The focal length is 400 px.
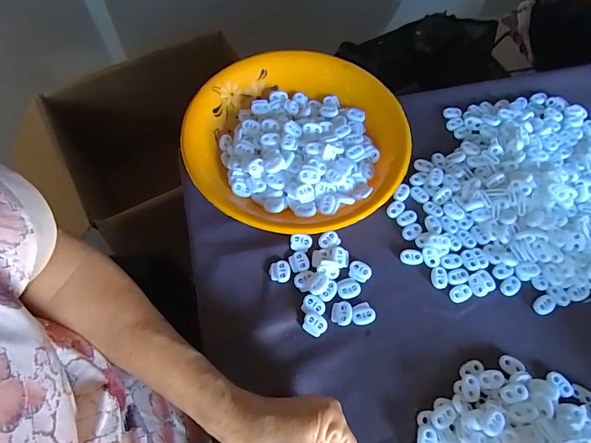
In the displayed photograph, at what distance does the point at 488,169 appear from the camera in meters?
0.452

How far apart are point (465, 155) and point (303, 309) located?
26.2 centimetres

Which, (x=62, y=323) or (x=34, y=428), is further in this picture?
(x=62, y=323)

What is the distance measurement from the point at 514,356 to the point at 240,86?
0.413 m

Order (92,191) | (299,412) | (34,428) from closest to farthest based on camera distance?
(34,428), (299,412), (92,191)

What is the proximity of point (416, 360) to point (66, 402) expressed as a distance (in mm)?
280

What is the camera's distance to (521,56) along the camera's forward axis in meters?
1.023

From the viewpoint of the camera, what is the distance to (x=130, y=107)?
3.298 feet

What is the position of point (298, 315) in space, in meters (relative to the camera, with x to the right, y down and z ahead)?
(0.003, 0.090, 0.379)

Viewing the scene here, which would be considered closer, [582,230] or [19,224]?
[19,224]

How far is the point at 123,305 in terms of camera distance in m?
0.307

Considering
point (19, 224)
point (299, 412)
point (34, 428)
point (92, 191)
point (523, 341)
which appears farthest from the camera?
point (92, 191)

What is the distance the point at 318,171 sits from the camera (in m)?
0.412

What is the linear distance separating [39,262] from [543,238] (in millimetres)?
453

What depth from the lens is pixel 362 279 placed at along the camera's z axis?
1.301 ft

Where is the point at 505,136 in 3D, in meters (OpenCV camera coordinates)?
(0.250, -0.101, 0.474)

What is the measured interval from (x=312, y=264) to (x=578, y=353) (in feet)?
0.858

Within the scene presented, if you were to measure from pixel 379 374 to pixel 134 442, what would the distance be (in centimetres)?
20.5

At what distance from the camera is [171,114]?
103.2cm

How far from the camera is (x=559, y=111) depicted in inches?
19.73

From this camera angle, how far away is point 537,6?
939mm

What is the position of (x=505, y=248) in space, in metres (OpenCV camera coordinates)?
(0.217, 0.028, 0.411)

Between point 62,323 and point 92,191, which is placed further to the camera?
point 92,191
